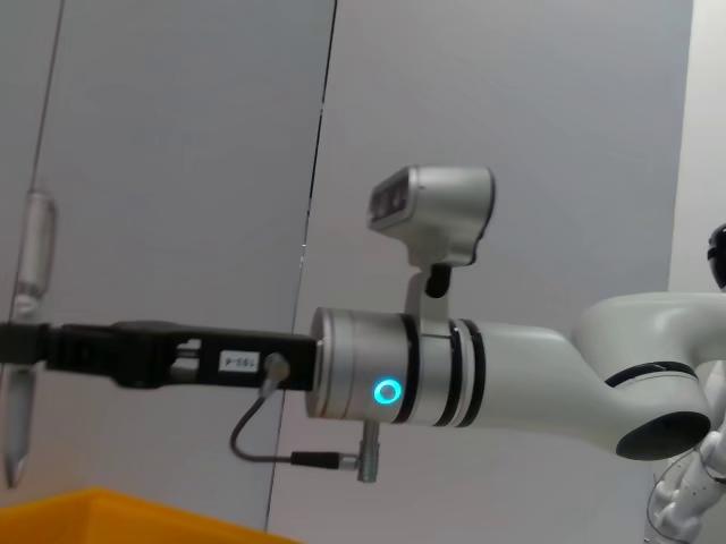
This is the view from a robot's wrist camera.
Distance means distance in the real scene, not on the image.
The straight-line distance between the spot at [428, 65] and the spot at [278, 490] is 527 millimetres.
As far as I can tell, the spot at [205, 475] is 687 millimetres from the camera.
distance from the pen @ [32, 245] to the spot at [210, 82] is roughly 247 millimetres
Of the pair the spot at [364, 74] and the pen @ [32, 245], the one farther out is the spot at [364, 74].
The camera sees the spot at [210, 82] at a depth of 632 millimetres.
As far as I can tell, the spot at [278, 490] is 811 millimetres from the camera.
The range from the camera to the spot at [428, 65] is 810 millimetres.
